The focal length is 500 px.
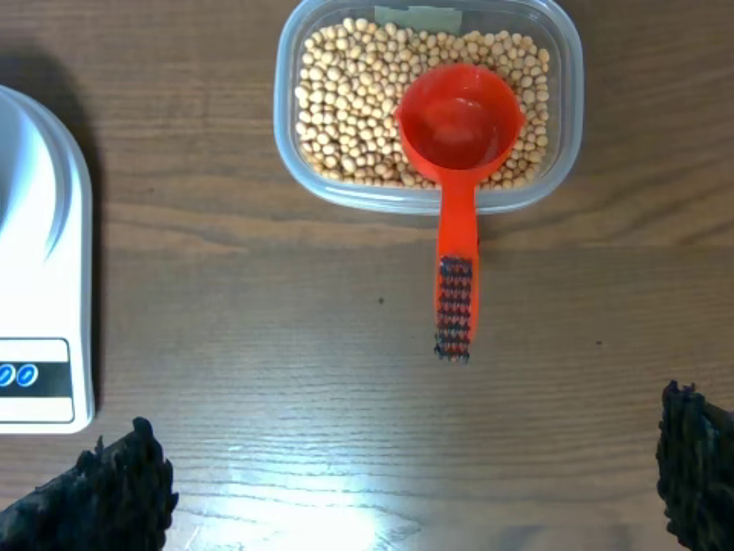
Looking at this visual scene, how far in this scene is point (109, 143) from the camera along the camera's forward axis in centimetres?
34.0

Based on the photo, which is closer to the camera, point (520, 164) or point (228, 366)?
point (520, 164)

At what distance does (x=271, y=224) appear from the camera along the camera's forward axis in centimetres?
33.2

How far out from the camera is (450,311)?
23.9cm

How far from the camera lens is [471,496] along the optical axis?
32.0cm

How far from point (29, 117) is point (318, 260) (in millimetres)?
191

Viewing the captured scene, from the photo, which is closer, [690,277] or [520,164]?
[520,164]

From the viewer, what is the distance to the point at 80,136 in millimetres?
341

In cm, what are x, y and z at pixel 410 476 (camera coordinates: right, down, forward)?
(2.9, 13.1, 32.3)

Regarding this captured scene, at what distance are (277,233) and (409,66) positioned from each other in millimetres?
133

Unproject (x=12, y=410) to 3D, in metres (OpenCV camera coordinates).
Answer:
(-0.224, 0.086, 0.326)

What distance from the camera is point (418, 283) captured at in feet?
1.065

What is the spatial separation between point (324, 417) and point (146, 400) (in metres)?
0.119

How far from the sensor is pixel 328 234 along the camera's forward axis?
1.080 ft

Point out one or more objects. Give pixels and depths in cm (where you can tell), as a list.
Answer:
- red scoop (456,138): 26.9 cm
- clear plastic tub (350,110)

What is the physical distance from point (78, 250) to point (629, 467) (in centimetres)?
37.8

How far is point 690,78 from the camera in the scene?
31.4cm
